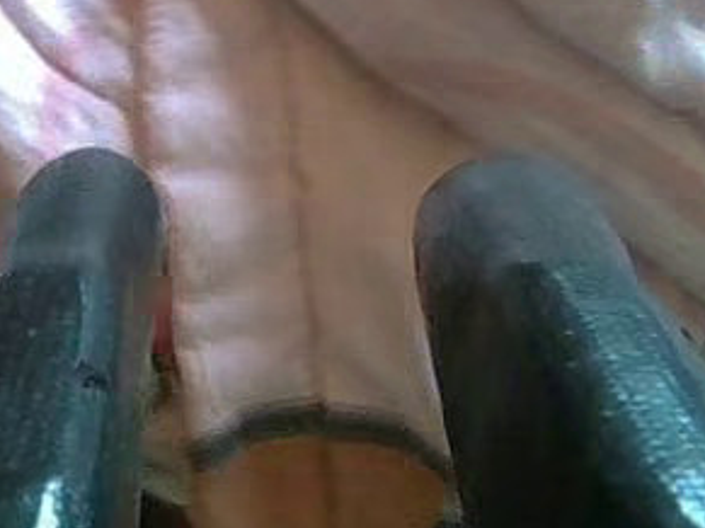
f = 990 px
i need the depth for the surface at (703,279)
Roughly is fine.
Answer: roughly 26 centimeters
i need the depth for the surface at (502,112)
Roughly is fine.
Answer: roughly 25 centimeters
So is the surface at (202,381) further from the camera than 10 centimeters, would you say?
Answer: yes
Could you check if the surface at (163,148) is closer to the camera than 10 centimeters?
Answer: no
How far away from the viewer does the surface at (667,262) sit? Roughly is fine.
Answer: roughly 26 centimeters
In the actual world, the surface at (703,279) is how far from the surface at (202,381)? Roughly is fine.
Answer: roughly 13 centimeters
Measure the surface at (502,112) to the surface at (289,381), straight line. Roughly is fine.
Answer: roughly 9 centimeters
The surface at (245,23) — depth? Roughly is fine.
Answer: roughly 25 centimeters
